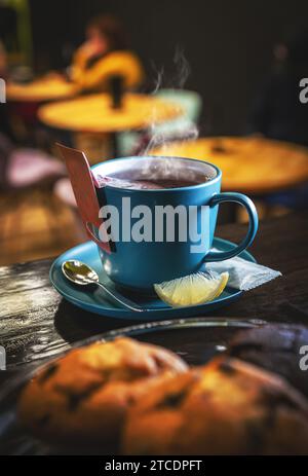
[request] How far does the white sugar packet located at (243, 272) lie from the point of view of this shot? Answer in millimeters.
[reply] 631mm.
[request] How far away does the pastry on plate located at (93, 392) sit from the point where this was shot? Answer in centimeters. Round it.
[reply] 42cm.
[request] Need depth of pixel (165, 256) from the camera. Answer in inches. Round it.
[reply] 24in.
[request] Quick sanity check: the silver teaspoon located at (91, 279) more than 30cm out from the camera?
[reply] Yes.
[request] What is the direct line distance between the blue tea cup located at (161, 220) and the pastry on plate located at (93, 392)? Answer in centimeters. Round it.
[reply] 19cm.
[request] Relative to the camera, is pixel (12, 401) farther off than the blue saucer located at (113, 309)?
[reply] No.
